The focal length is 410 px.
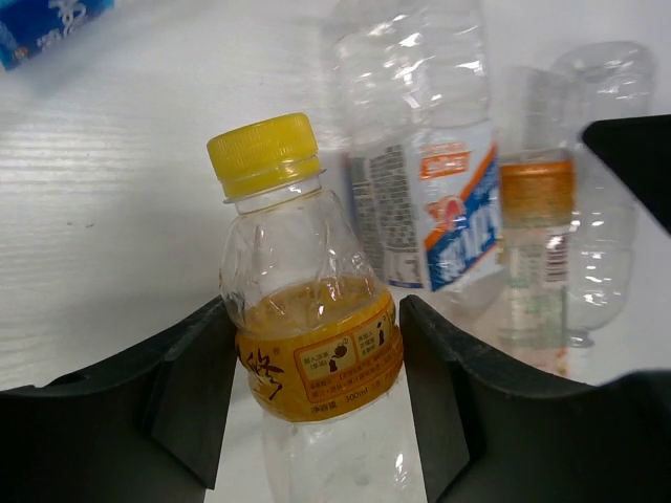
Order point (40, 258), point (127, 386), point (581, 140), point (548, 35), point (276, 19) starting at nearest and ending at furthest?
point (127, 386)
point (40, 258)
point (276, 19)
point (581, 140)
point (548, 35)

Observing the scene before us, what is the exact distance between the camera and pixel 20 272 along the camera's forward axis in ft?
0.540

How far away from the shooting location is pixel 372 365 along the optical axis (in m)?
0.117

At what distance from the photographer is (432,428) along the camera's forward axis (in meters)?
0.104

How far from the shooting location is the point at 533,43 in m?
0.280

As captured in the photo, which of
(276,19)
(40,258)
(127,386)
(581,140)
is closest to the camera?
(127,386)

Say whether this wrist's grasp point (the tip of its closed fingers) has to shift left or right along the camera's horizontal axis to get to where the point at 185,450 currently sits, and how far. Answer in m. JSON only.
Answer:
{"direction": "left", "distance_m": 0.030}

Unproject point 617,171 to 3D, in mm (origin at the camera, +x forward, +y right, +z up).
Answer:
(220, 151, 47)

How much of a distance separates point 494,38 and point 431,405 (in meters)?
0.253

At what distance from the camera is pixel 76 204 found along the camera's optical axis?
0.171 m

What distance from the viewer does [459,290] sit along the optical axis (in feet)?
0.623

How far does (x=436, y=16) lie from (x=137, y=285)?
0.175 meters

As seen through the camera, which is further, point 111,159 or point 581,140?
point 581,140

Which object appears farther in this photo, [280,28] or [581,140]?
[581,140]

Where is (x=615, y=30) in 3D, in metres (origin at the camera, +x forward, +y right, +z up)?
(0.319, 0.218, 0.178)

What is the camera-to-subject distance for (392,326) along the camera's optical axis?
12.5 cm

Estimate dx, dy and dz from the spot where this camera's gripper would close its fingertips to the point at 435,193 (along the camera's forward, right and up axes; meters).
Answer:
(0.029, 0.048, 0.044)

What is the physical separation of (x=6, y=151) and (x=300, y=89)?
0.129 metres

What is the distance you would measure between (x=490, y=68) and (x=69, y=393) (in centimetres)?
28.6

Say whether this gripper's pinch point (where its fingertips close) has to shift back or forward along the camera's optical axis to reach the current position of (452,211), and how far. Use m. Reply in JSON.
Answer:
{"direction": "forward", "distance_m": 0.032}

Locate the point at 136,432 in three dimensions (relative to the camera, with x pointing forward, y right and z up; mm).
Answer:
(73, -36, -31)

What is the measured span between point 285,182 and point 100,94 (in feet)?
0.371

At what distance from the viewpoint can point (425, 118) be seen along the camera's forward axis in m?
0.175

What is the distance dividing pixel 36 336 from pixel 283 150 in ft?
0.462

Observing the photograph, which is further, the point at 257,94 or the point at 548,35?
the point at 548,35

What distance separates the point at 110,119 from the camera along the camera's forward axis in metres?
0.173

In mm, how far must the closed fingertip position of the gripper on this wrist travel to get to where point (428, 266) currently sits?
59
